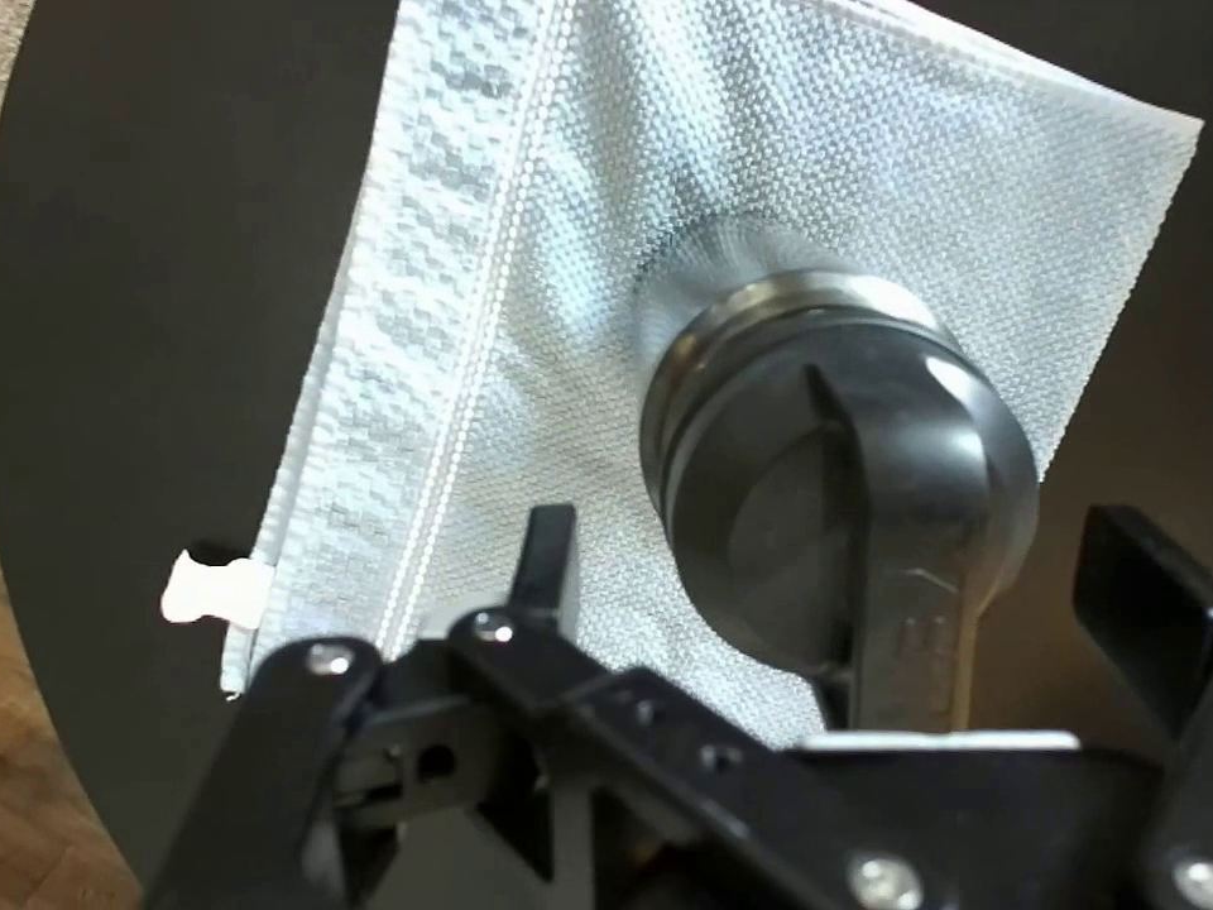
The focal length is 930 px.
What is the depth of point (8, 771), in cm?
137.6
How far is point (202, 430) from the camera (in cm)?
43.4
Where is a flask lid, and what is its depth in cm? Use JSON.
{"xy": [878, 499], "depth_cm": 14.4}
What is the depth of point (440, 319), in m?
0.412
